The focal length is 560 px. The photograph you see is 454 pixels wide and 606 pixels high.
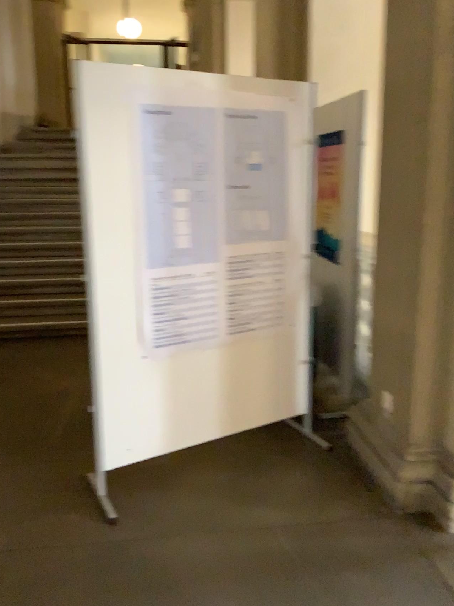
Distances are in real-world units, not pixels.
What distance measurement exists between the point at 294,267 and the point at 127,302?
93cm

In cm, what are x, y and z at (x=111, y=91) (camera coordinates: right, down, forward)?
(-48, -88, 234)

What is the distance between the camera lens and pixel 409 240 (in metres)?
2.51

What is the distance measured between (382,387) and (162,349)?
1136 millimetres

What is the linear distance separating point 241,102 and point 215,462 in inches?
71.4

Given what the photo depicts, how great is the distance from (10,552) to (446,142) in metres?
2.42

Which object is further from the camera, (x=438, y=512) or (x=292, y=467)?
(x=292, y=467)

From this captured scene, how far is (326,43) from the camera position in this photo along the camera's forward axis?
456 cm

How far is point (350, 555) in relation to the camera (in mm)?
2253

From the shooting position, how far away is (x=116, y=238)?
8.12 feet

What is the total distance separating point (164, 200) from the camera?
2.55 metres

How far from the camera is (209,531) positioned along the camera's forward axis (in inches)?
95.2

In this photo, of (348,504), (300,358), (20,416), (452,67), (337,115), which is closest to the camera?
(452,67)

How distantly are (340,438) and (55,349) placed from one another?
2.80m

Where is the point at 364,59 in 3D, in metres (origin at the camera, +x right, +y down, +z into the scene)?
(1.11, -1.96, 4.49)

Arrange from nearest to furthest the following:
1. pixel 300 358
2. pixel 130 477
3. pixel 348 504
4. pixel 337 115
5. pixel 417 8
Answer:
pixel 417 8 < pixel 348 504 < pixel 130 477 < pixel 300 358 < pixel 337 115

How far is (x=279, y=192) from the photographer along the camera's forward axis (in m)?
2.84

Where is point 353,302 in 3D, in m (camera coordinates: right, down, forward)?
(0.81, -0.01, 3.59)

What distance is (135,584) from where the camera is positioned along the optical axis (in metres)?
2.11

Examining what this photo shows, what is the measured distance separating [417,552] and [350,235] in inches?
73.8

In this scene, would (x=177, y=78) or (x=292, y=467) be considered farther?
(x=292, y=467)

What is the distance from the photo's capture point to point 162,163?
251 centimetres

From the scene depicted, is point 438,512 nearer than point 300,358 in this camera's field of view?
Yes
